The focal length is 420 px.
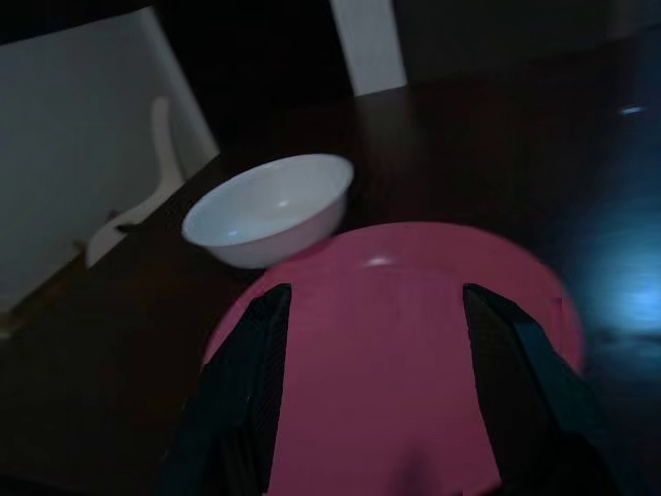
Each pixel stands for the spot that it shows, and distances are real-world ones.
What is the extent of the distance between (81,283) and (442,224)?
14.43 inches

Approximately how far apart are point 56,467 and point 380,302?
0.205 metres

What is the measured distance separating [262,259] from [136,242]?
0.222 m

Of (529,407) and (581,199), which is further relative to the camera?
(581,199)

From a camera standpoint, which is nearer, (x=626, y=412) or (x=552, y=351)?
(x=552, y=351)

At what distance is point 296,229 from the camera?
310 mm

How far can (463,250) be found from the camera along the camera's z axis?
0.862 feet

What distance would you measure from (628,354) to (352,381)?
0.417 feet

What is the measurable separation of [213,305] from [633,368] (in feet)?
0.835

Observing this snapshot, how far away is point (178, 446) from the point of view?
2.36 inches

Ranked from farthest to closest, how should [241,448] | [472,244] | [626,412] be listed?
[472,244] > [626,412] > [241,448]

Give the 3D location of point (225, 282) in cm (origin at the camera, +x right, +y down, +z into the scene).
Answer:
(-8.3, 3.4, 33.1)

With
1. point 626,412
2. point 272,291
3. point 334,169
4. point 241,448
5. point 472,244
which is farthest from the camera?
point 334,169

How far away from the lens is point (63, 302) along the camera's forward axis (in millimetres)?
403

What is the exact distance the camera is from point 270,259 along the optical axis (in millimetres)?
323

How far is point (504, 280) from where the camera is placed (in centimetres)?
23.2

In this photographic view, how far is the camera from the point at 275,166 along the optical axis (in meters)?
0.418

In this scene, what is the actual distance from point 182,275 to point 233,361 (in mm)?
312

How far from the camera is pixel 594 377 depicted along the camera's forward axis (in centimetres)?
17.9

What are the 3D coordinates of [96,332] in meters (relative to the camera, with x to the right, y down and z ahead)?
(-0.191, 0.075, 0.338)

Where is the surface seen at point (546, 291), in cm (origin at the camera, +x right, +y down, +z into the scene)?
(11.0, 2.7, 21.1)

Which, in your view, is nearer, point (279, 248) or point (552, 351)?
point (552, 351)

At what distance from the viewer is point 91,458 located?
22.7cm
